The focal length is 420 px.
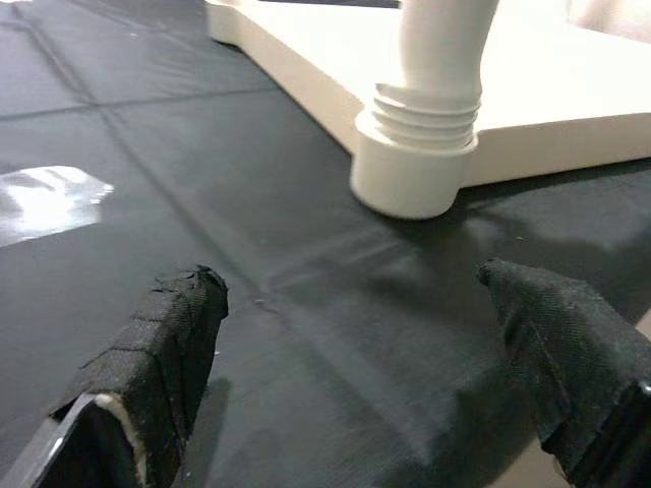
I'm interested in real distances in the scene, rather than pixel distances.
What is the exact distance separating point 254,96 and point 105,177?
0.444 ft

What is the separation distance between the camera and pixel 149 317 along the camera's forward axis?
2.90 inches

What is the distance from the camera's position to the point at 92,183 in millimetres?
183

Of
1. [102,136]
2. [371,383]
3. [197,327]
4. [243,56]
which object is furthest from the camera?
[243,56]

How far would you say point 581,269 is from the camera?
0.179m

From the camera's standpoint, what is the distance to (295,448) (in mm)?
104

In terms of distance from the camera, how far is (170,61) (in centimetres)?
32.8

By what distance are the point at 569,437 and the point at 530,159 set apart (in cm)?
19.3

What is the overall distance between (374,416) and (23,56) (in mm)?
348

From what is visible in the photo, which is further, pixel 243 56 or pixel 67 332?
pixel 243 56

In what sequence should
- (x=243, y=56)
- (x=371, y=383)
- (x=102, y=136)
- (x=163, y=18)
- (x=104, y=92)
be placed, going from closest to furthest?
(x=371, y=383) < (x=102, y=136) < (x=104, y=92) < (x=243, y=56) < (x=163, y=18)

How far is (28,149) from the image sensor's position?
0.654 feet

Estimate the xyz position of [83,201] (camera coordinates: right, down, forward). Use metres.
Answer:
(-0.102, -0.018, 0.172)

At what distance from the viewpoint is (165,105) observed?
0.852ft

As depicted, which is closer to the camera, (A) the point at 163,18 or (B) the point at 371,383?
(B) the point at 371,383

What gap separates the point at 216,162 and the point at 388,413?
15.1 centimetres

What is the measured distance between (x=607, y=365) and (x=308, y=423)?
7.3 cm

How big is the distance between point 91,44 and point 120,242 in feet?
0.892

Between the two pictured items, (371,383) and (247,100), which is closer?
(371,383)

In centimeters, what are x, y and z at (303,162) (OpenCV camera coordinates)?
(-1.2, -4.4, 22.2)

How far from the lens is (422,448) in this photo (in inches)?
4.32

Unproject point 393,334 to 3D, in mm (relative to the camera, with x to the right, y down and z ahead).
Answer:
(22, 30, 136)

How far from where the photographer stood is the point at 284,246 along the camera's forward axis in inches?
6.51
